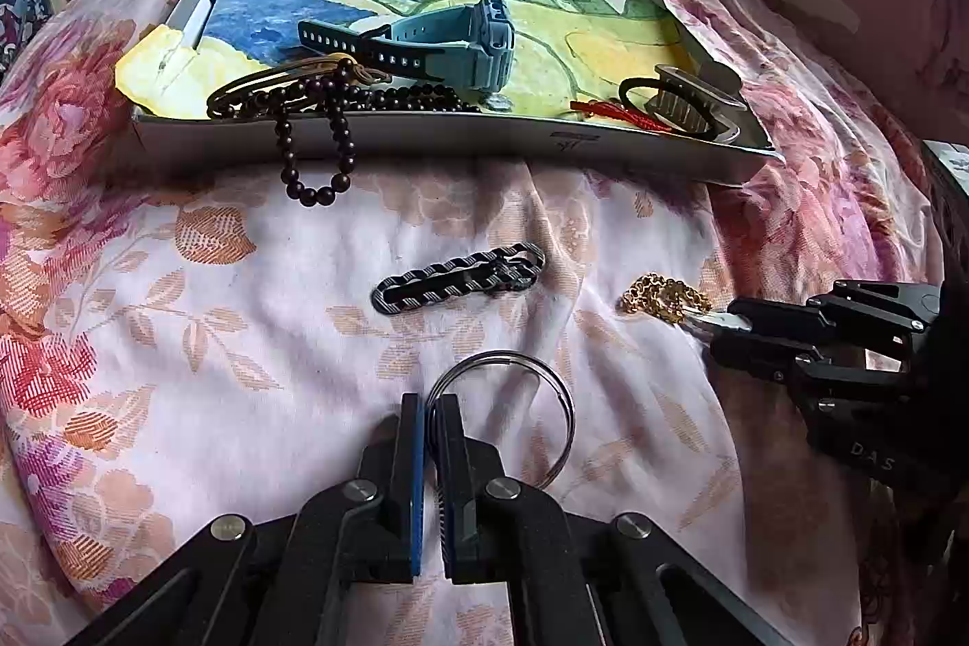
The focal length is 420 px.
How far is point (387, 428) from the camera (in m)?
0.117
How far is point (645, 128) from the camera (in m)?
0.180
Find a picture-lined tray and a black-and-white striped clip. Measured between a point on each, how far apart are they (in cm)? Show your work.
Picture-lined tray: pixel (502, 143), depth ~ 16.4 cm
Black-and-white striped clip: pixel (462, 278), depth ~ 14.0 cm
Difference in the image plane ~ 6.0 cm
Depth difference = 16.4 - 14.0 = 2.4 cm
Straight-line distance = sqrt(difference in the image plane**2 + depth difference**2) = sqrt(6.0**2 + 2.4**2) = 6.5 cm
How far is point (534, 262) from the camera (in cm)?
14.4
